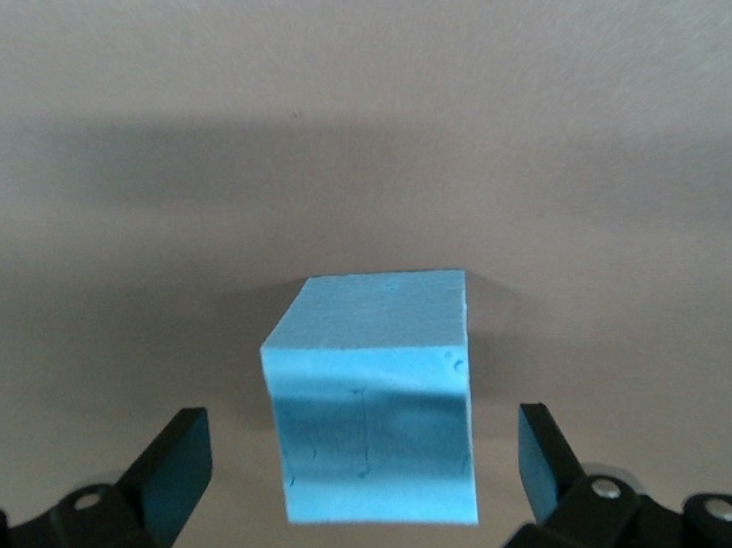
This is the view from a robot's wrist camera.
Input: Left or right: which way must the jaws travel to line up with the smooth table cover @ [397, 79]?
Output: right
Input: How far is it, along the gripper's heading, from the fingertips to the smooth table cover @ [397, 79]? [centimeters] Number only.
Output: 2.8
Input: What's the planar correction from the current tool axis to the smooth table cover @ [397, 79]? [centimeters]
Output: right 1.0; up 10.8
